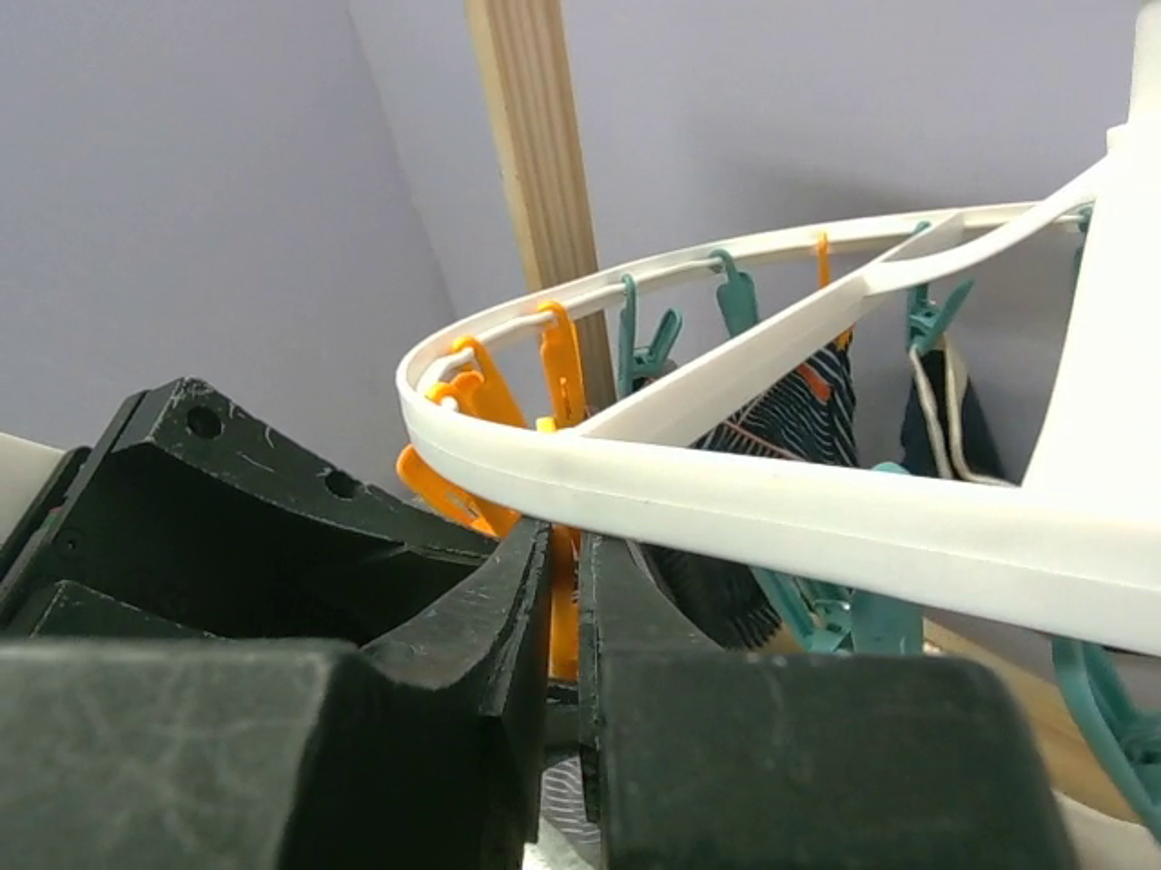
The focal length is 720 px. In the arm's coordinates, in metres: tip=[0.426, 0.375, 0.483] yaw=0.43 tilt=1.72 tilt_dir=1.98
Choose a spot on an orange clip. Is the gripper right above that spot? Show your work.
Orange clip: at (494, 399)
Spot straight below the gripper: (569, 519)
Offset right in the image ~ -0.023 m
Offset up in the image ~ 0.050 m
Image right, in the arm's axes = (cos(yaw), sin(yaw)) = (cos(0.43), sin(0.43)) = (0.909, 0.417)
Image up, in the arm's axes = (-sin(yaw), cos(yaw)) = (-0.417, 0.909)
Move = offset right * image right + offset up * image up = -0.023 * (0.909, 0.417) + 0.050 * (-0.417, 0.909) = (-0.042, 0.036) m
New position = tip + move = (0.426, 0.375) + (-0.042, 0.036) = (0.384, 0.411) m
Distance to move = sqrt((-0.042)**2 + 0.036**2) = 0.055 m
Lined up (within 0.02 m)? 0.055 >= 0.02, so no
